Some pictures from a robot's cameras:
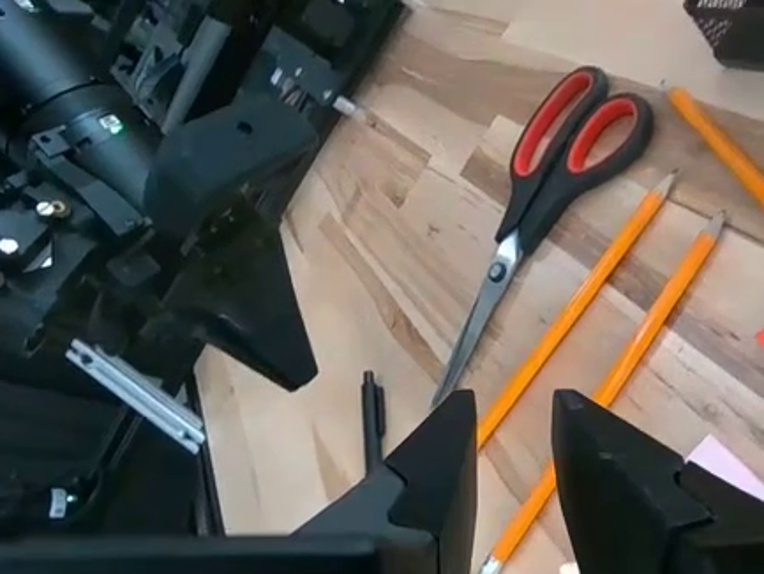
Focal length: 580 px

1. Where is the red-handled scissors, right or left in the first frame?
Right
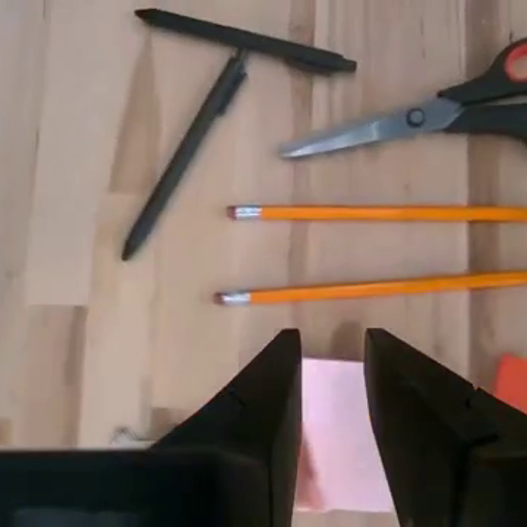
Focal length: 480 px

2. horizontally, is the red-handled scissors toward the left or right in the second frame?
Right
